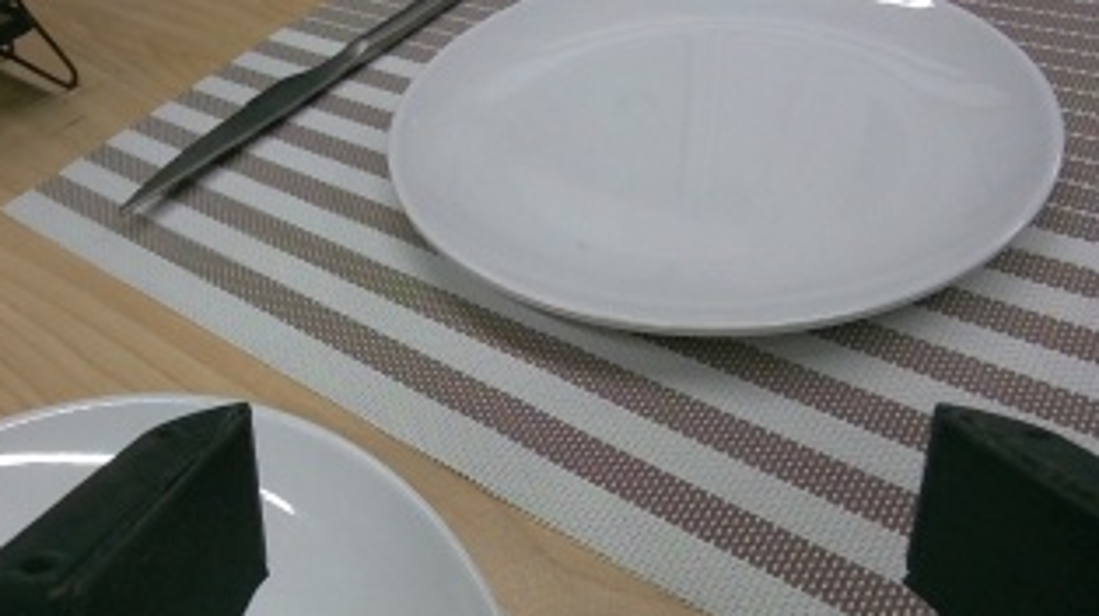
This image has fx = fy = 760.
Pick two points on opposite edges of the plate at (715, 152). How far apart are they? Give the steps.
Real span: about 19.2 cm
Edges: (390, 152), (1058, 152)
Span in the image = 1058 - 390 = 668 px
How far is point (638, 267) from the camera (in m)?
0.21
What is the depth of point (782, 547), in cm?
16.3
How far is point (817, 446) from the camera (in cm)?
17.8
